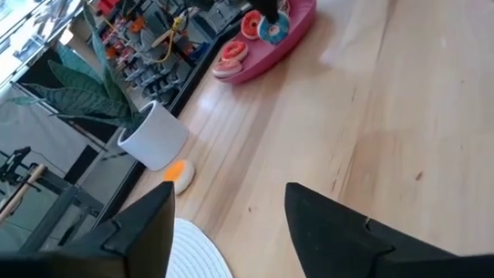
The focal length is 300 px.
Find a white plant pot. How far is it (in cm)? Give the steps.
Location: (154, 143)
Edge pixels: (136, 158), (172, 115)
Apparent size = sqrt((172 - 136)**2 + (158 - 115)**2) = 56 px
True size ~ 8.9 cm
Depth = focal length * true size / apparent size = 300 * 8.9 / 56 = 47.7 cm
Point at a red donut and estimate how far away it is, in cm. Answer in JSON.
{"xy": [235, 49], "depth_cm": 51.8}
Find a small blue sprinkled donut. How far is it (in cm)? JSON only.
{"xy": [273, 33], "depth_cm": 41.9}
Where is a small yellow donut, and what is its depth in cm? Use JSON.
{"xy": [179, 174], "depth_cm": 37.8}
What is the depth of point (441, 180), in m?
0.168
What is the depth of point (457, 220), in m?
0.150
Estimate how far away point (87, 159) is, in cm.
391.4
